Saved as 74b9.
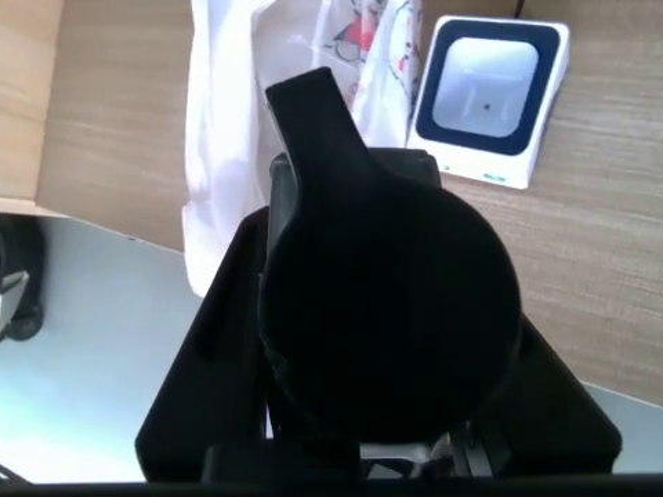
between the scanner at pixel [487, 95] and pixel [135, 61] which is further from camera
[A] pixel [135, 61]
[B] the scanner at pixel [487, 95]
[A]
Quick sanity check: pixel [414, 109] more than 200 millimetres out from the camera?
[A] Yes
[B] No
[A]
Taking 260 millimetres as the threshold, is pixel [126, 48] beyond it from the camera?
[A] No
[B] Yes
[B]
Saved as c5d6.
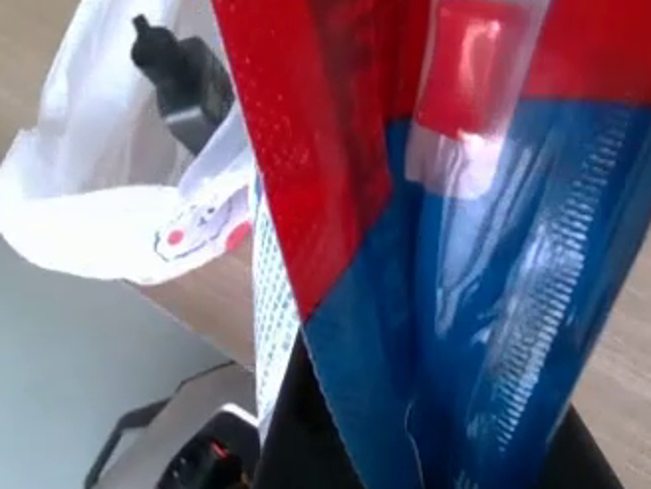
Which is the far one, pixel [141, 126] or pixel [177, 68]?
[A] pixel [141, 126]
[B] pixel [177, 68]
[A]
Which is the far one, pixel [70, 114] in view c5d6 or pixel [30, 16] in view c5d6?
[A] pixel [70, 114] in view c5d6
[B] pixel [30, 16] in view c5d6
[B]
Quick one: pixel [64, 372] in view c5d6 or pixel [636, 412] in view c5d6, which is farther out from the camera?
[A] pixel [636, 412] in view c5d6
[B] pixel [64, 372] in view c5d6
[B]
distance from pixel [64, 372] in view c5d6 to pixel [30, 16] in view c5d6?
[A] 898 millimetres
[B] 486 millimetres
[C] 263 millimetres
[A]
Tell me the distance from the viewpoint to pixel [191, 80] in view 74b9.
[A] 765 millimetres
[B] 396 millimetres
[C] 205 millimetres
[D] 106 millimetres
[B]
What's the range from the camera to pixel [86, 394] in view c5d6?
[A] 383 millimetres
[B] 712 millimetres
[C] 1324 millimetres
[C]
